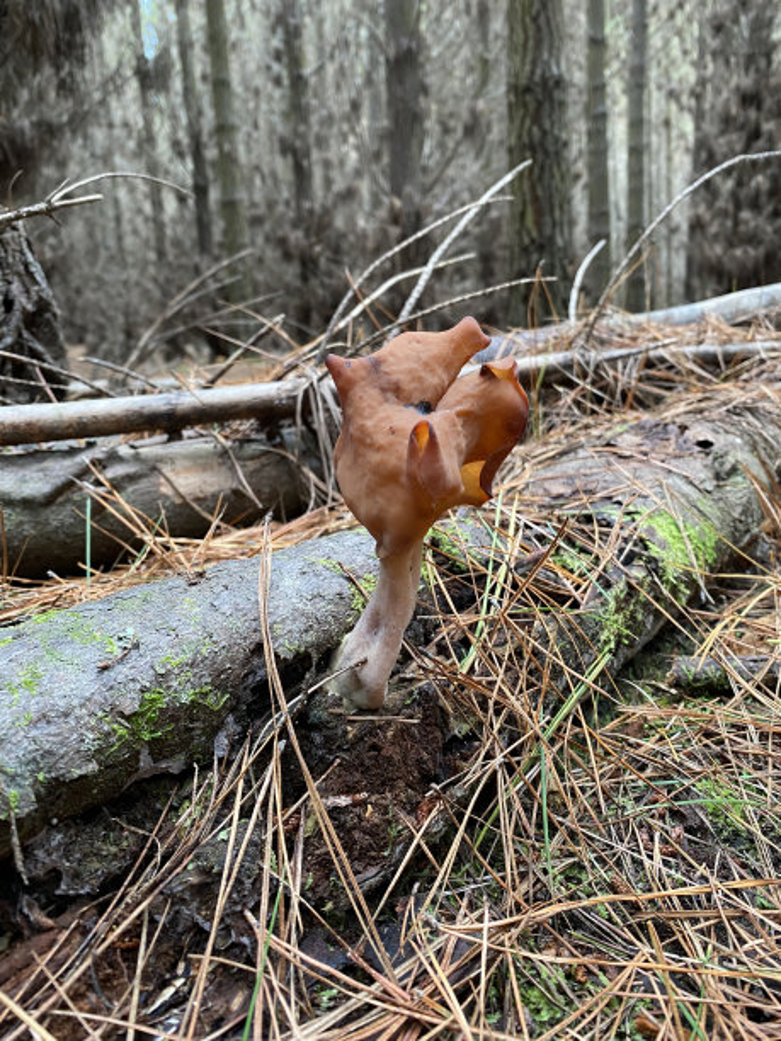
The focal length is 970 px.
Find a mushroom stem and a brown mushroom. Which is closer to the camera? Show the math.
Mushroom stem: at (378, 631), depth ≈ 27.1 cm
Brown mushroom: at (414, 472), depth ≈ 23.3 cm
Compare the depths: 23.3 < 27.1
Closer to the camera: brown mushroom
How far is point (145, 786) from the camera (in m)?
0.250
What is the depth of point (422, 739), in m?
0.275
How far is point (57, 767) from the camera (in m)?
0.230
